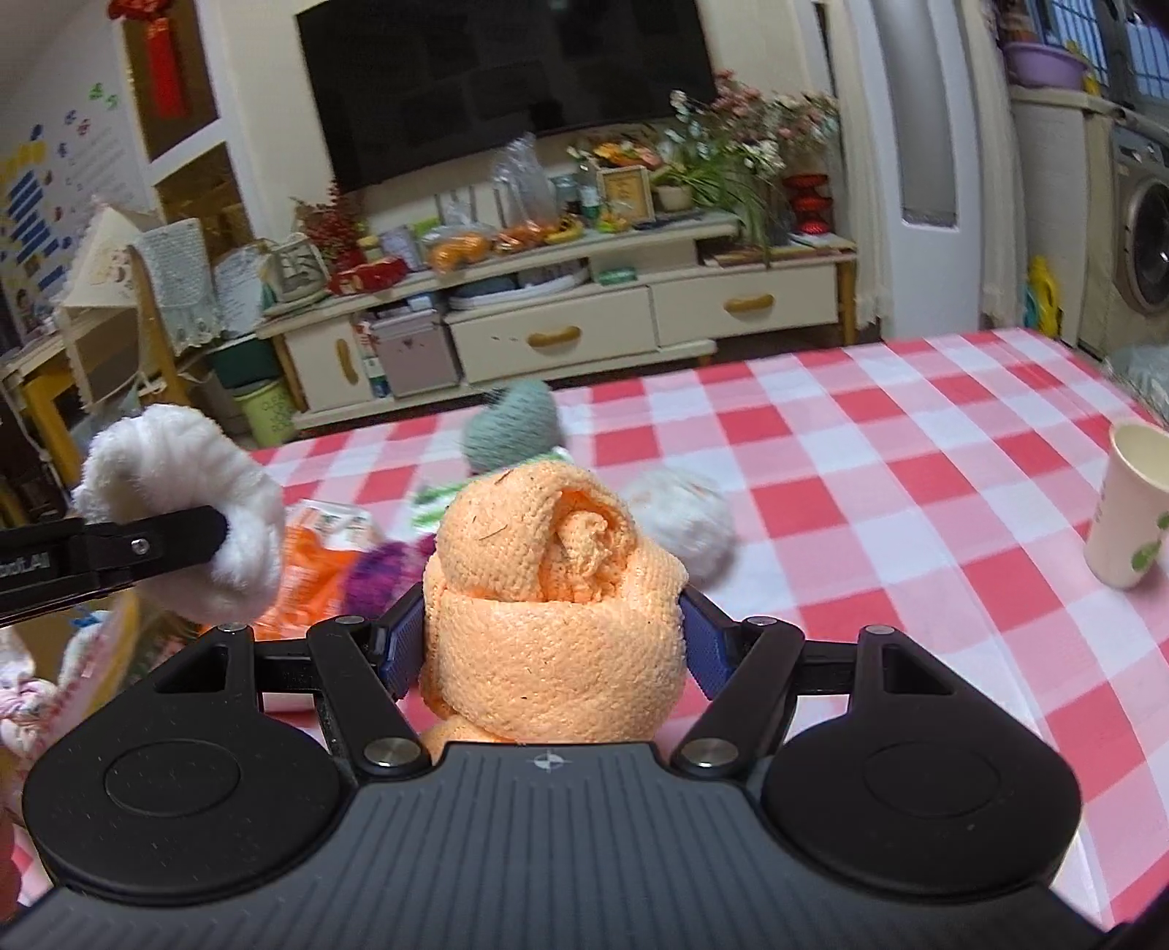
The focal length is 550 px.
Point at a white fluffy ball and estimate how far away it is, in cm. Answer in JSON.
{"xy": [679, 509], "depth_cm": 24.2}
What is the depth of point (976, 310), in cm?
103.4
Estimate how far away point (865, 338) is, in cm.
128.2
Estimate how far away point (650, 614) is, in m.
0.109
